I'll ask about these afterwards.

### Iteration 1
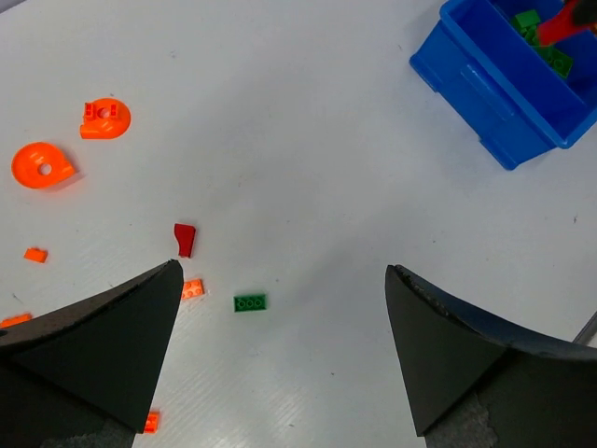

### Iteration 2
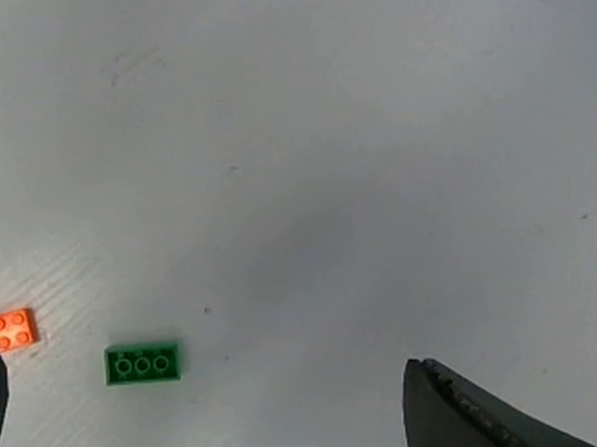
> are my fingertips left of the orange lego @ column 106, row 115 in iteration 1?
no
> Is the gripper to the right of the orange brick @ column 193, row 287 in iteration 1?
yes
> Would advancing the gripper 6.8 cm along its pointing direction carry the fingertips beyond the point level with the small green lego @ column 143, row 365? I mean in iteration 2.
no
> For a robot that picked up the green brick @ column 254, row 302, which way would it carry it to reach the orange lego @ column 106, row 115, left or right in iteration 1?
left
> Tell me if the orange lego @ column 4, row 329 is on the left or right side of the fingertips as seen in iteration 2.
left
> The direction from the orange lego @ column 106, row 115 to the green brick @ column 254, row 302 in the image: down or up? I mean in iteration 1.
down
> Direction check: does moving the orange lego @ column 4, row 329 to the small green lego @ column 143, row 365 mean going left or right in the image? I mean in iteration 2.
right
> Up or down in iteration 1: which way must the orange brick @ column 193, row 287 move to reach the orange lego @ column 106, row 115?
up
